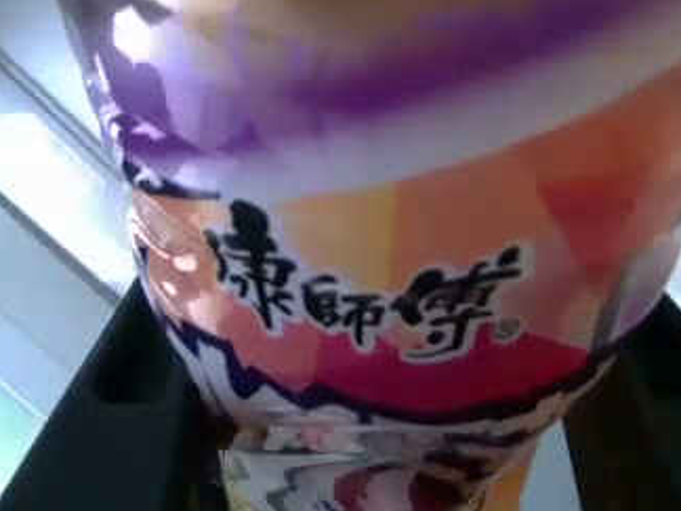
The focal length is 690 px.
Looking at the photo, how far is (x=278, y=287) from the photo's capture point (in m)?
0.065

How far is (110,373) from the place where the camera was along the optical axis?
0.087 metres

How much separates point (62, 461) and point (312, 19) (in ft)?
0.180

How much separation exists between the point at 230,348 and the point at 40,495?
24 mm

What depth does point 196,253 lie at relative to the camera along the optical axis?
0.216 feet

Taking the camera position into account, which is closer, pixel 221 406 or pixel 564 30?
pixel 564 30

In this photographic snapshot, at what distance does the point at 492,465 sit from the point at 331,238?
1.69 inches

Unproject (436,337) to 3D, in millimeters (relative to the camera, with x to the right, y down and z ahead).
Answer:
(9, 8, 68)

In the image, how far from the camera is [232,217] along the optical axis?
0.201ft

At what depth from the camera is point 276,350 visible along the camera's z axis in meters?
0.071

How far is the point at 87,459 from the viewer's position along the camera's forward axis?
2.95 inches

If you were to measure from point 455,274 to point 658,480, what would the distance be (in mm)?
35

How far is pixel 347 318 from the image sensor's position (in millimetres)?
66

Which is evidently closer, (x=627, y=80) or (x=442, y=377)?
(x=627, y=80)

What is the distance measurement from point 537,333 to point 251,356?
3.0cm

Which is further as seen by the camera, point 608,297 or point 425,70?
point 608,297

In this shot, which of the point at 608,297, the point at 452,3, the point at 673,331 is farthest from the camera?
the point at 673,331

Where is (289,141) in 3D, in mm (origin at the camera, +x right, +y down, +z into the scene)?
(-4, -9, 55)

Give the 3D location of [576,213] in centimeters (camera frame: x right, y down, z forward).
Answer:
(2.1, -0.4, 6.0)

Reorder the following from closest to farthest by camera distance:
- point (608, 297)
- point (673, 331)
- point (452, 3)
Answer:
1. point (452, 3)
2. point (608, 297)
3. point (673, 331)

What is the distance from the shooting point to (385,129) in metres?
0.053

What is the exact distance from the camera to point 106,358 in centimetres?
8.8

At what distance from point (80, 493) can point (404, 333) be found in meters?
0.037
